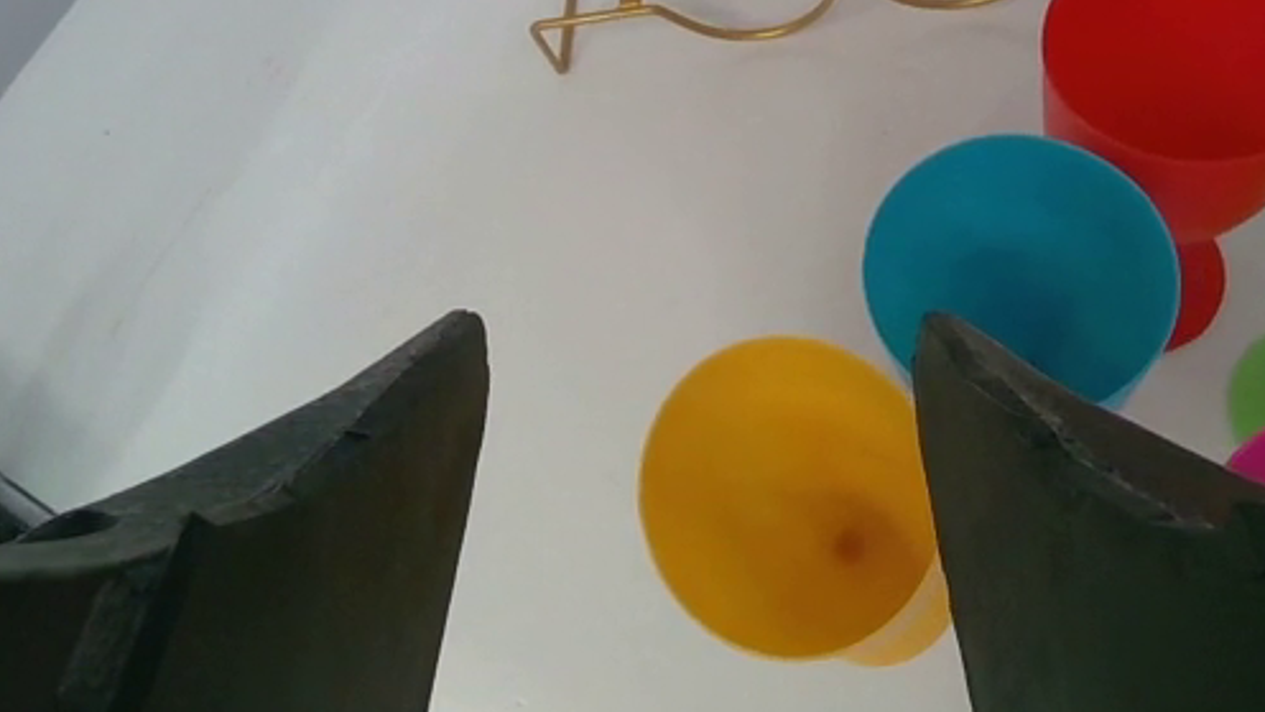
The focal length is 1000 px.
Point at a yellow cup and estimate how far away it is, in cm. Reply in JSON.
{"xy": [748, 473], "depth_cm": 30.1}
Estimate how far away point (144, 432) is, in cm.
52.5
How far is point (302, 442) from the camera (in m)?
0.093
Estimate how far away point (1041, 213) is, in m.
0.308
